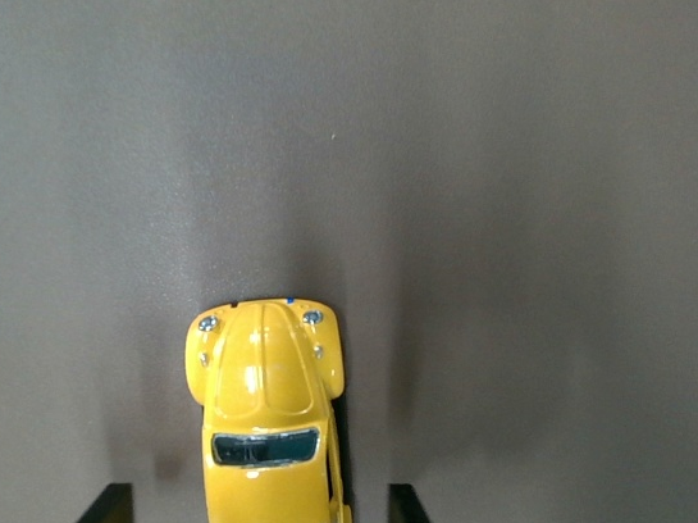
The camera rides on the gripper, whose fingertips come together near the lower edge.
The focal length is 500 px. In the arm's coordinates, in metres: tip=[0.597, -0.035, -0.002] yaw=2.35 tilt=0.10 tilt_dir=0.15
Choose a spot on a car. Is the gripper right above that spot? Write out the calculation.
Car: at (268, 451)
Going straight down, the gripper lands at: (260, 498)
Error right in the picture ≈ 0.005 m
Error up in the picture ≈ 0.027 m
Picture right, in the arm's axes = (cos(yaw), sin(yaw)) = (cos(2.35), sin(2.35)) = (-0.703, 0.711)
Picture up, in the arm's axes = (-sin(yaw), cos(yaw)) = (-0.711, -0.703)
Move = error right × picture right + error up × picture up = 0.005 × (-0.703, 0.711) + 0.027 × (-0.711, -0.703) = (-0.023, -0.015) m
Goal = tip + move = (0.597, -0.035) + (-0.023, -0.015) = (0.574, -0.050) m
Length of the move = √((-0.023)² + (-0.015)²) = 0.027 m
Lined up (within 0.02 m)? 0.027 ≥ 0.02, so no
